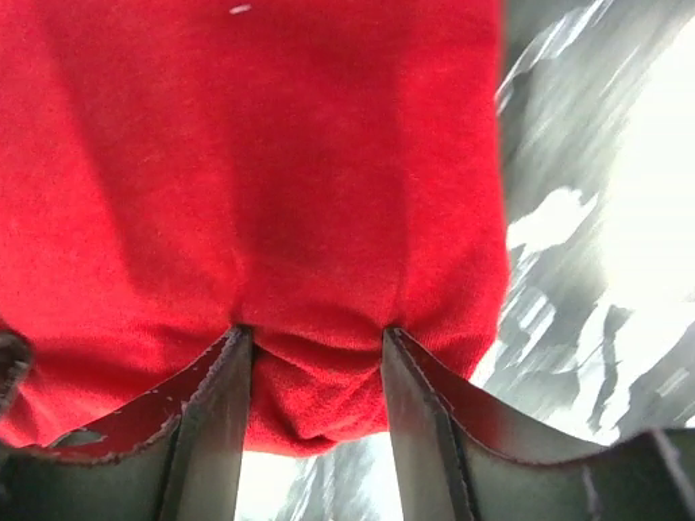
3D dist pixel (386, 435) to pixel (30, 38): 149 mm
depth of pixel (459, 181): 125 mm
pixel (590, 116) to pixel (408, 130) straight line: 41 mm
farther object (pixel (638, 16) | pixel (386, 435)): pixel (386, 435)
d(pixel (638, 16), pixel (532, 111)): 26 mm
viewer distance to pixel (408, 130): 119 mm
